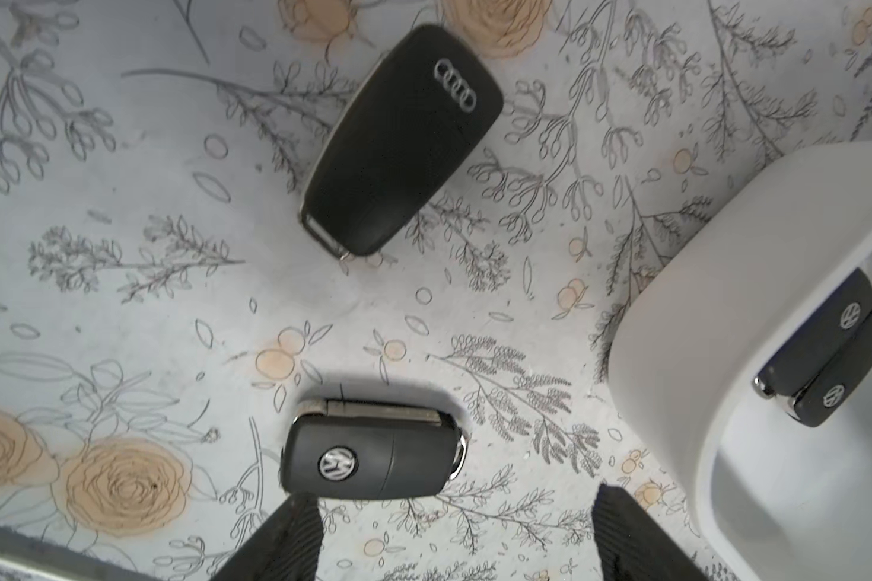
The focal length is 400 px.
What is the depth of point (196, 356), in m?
0.135
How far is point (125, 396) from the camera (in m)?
0.133
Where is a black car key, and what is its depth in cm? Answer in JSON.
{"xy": [374, 456], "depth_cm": 14.6}
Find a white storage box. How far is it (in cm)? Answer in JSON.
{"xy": [674, 352], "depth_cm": 13.5}
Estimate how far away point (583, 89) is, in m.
0.145
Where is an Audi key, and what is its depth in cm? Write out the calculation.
Location: (403, 137)
Edges: (348, 107), (443, 185)
Apparent size = √((443 - 348)² + (185 - 107)²) = 123 px
Actual size ≈ 3.3 cm
Distance from the camera = focal length · actual size / apparent size = 400 · 3.3 / 123 = 10.7 cm
